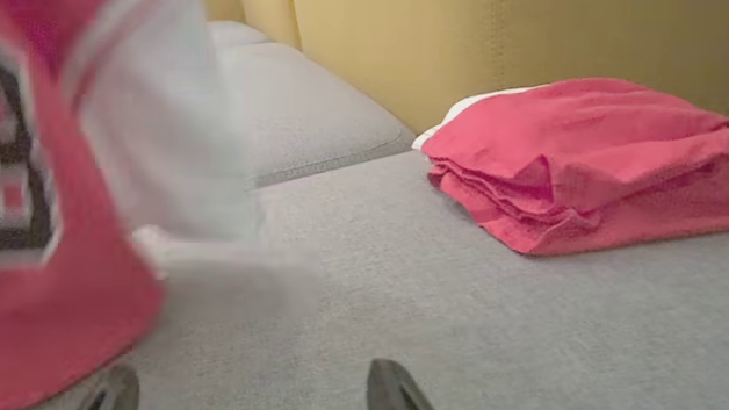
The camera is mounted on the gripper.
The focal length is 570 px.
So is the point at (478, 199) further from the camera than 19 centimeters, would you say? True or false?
true
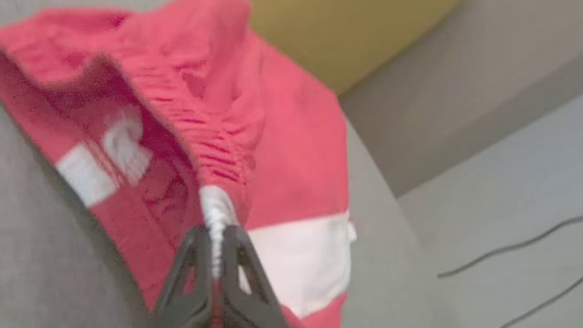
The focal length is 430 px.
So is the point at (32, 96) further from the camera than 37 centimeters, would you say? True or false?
false
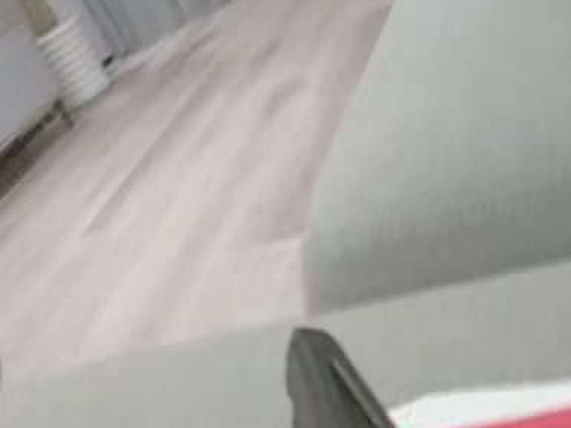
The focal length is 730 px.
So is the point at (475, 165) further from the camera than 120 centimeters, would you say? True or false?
false
